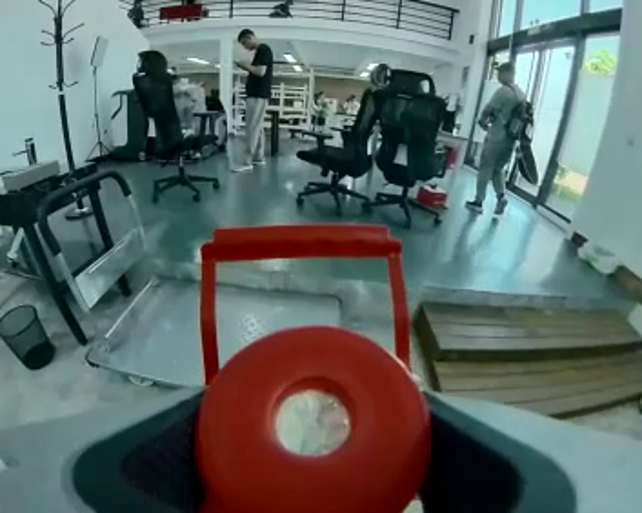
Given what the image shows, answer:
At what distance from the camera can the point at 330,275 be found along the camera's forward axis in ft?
4.517

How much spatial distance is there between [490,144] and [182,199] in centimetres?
292.5

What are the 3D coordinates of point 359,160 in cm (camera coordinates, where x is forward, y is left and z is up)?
(192.7, -28.0, 70.0)

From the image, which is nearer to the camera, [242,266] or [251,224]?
[242,266]

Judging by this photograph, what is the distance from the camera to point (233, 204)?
2.068 metres

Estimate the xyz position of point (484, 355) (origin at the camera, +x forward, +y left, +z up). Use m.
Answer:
(1.130, -0.762, -0.467)

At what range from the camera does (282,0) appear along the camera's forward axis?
4.252 metres

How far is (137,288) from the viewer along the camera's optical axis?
1.423m

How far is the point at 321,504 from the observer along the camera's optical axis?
76 millimetres

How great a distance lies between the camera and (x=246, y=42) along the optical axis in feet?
8.086

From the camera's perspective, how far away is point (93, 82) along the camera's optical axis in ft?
8.327

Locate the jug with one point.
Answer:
(311,422)

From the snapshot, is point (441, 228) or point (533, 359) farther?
point (441, 228)

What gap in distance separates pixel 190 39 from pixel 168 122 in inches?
167.52

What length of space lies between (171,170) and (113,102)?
1691 mm

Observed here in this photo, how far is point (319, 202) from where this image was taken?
222.5 cm

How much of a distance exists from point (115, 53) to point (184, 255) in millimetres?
3795

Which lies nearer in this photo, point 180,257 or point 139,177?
point 180,257
